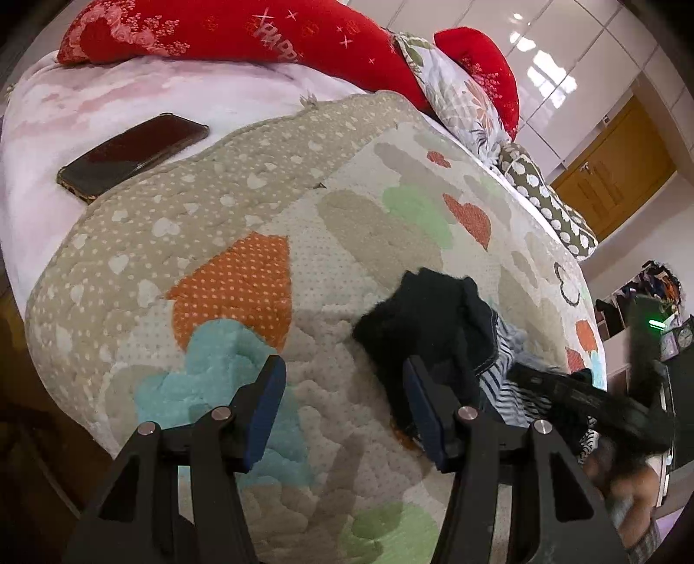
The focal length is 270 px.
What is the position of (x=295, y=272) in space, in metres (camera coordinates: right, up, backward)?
(-0.032, 0.012, -0.172)

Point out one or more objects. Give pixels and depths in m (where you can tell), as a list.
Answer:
- floral pillow (459,100): 0.480 m
- phone (134,156): 0.155 m
- wooden door (615,178)
- pants (433,316)

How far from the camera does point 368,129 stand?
339 millimetres

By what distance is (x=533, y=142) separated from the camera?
4.668 feet

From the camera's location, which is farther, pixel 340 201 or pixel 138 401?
pixel 340 201

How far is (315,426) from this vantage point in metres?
0.129

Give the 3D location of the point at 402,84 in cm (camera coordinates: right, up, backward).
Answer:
(13.8, 49.4, -48.6)

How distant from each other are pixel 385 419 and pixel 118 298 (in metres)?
0.165

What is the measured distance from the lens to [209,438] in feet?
0.200

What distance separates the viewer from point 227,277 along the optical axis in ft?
0.474

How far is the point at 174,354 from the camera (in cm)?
10.8

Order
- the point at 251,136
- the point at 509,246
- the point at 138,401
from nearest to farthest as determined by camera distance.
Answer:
1. the point at 138,401
2. the point at 251,136
3. the point at 509,246

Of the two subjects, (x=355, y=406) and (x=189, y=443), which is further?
(x=355, y=406)

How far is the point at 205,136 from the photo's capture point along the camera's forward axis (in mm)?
212

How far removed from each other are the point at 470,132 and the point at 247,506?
74.7 centimetres

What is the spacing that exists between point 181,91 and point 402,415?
459 millimetres

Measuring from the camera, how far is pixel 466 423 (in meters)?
0.067

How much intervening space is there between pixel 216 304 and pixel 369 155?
262mm
